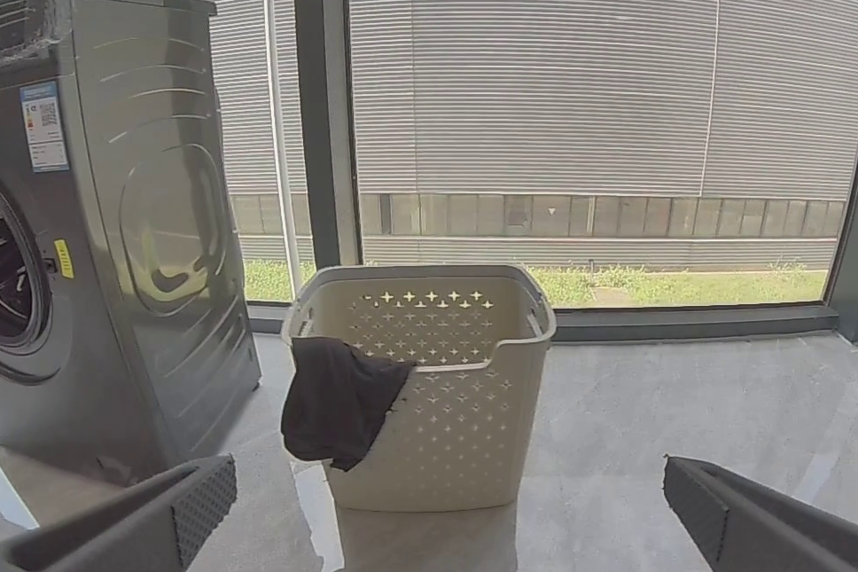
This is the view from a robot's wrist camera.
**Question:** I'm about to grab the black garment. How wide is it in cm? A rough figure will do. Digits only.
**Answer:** 13

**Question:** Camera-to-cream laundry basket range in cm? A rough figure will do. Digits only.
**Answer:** 84

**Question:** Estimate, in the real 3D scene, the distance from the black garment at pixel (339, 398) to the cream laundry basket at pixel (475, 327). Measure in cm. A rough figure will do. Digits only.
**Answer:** 35

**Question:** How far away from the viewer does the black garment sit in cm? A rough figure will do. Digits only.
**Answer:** 55

